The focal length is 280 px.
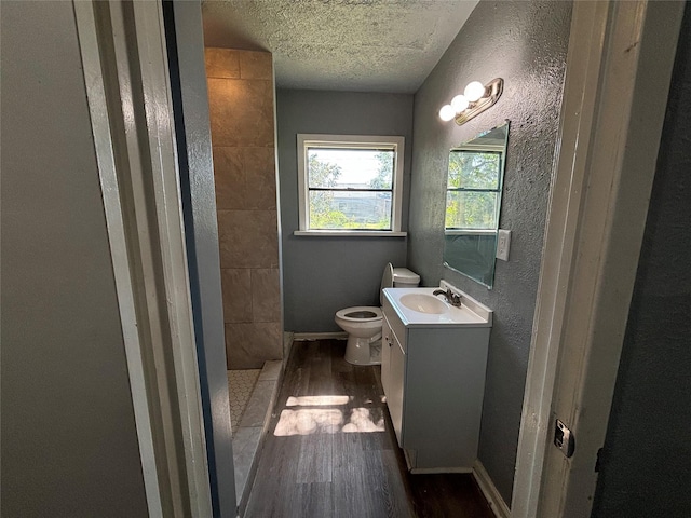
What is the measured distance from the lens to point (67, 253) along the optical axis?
1.36 feet

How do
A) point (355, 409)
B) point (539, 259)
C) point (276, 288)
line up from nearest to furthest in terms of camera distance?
1. point (539, 259)
2. point (355, 409)
3. point (276, 288)

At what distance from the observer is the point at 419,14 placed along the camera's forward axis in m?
1.55

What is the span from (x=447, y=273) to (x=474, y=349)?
59cm

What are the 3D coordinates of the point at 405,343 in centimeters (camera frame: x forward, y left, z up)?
(136, -30, -42)

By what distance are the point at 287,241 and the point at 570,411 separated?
8.46 feet

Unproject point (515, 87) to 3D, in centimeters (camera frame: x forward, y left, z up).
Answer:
(118, -73, 73)

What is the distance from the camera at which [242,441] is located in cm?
154

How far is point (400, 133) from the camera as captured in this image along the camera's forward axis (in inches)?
106

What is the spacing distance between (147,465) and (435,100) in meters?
2.46

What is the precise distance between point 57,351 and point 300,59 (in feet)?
7.60

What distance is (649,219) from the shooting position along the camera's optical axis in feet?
1.39

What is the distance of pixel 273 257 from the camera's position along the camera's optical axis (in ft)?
7.38

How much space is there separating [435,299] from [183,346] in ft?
4.97

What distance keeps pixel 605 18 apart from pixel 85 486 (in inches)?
42.9

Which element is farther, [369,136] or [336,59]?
[369,136]

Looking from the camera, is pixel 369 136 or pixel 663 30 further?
pixel 369 136

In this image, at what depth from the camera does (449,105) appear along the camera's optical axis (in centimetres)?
173

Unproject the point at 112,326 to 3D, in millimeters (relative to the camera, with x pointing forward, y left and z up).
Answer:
(441, 371, -108)

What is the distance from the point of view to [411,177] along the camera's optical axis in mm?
2719

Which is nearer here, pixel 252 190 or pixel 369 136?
pixel 252 190

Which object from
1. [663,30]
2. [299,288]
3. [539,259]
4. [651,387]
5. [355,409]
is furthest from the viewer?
[299,288]

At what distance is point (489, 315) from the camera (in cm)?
136
